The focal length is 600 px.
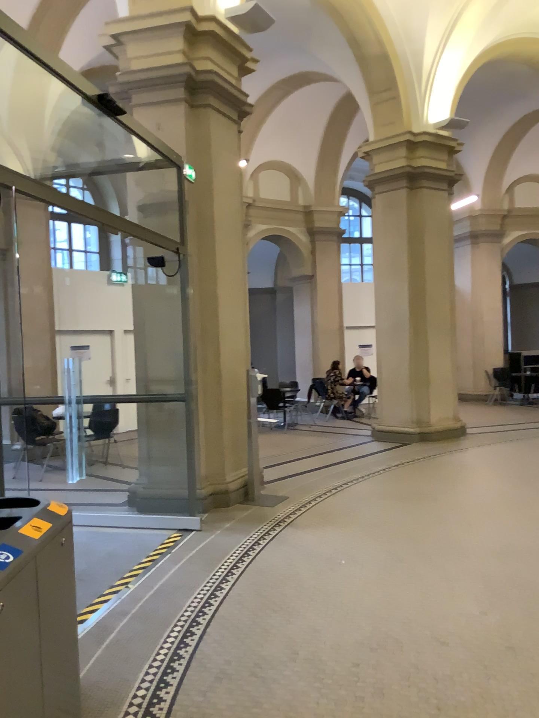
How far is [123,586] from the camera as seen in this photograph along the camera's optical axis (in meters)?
3.91

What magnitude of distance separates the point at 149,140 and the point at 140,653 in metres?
3.60

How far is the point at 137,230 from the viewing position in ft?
14.8

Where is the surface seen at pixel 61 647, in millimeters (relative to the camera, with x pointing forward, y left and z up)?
(1935, 678, -946)

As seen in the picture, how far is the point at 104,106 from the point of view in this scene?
3955 millimetres

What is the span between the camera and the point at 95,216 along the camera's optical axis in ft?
12.8

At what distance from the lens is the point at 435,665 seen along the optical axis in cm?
287

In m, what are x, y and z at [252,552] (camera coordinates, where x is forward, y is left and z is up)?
(4.47, 0.13, -1.47)

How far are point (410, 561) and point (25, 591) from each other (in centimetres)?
309

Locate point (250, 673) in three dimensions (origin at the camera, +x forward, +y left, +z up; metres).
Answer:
(2.84, 0.10, -1.51)

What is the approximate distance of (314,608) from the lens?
3492mm

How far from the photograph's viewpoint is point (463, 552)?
434cm

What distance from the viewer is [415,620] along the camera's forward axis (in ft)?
10.9

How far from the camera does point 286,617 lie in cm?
339
